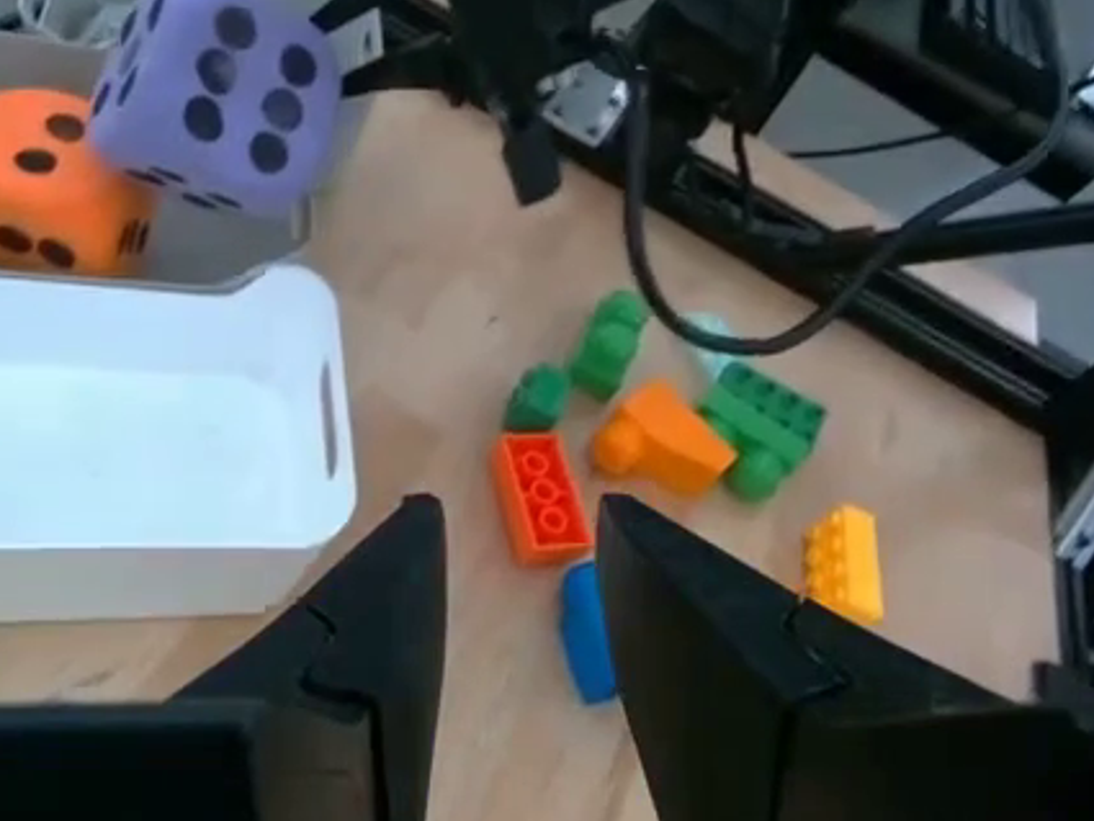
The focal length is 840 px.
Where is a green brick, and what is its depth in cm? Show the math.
Location: (536, 407)
Endpoints: (536, 366), (536, 431)
Size in pixels = 431 − 366 = 65 px
Actual size ≈ 3.5 cm
Distance = focal length × actual size ÷ size in pixels = 840 × 3.5 ÷ 65 = 45.2 cm
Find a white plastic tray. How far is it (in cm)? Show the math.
Location: (73, 461)
Endpoints: (32, 619), (65, 280)
Size in pixels = √((65 − 32)² + (619 − 280)²) = 341 px
Actual size ≈ 14.0 cm
Distance = focal length × actual size ÷ size in pixels = 840 × 14.0 ÷ 341 = 34.5 cm
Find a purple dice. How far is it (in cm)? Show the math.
Location: (214, 99)
Endpoints: (116, 47), (331, 139)
Size in pixels = √((331 − 116)² + (139 − 47)²) = 234 px
Actual size ≈ 9.2 cm
Distance = focal length × actual size ÷ size in pixels = 840 × 9.2 ÷ 234 = 33.0 cm
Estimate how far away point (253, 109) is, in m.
0.32
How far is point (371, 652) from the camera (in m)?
0.07
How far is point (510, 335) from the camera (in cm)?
50.0
